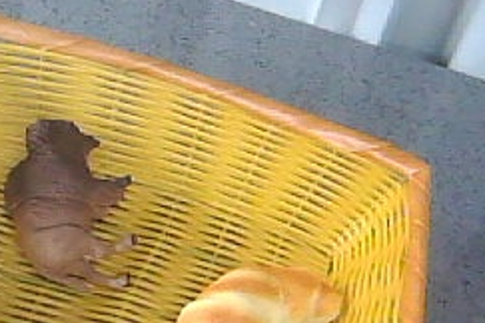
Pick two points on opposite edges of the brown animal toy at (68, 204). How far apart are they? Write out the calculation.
Physical span: about 8.7 cm
Edges: (64, 121), (73, 286)
Span in pixels = sqrt((73 - 64)^2 + (286 - 121)^2) = 165 px
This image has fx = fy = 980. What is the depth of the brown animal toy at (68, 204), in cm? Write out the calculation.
Depth = focal length * physical span / span in pixels = 980 * 8.7 / 165 = 51.7 cm
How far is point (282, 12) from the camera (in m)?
0.71
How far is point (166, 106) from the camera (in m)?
0.54
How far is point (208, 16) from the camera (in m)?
0.69
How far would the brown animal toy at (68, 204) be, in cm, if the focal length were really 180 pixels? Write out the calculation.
Depth = focal length * physical span / span in pixels = 180 * 8.7 / 165 = 9.5 cm
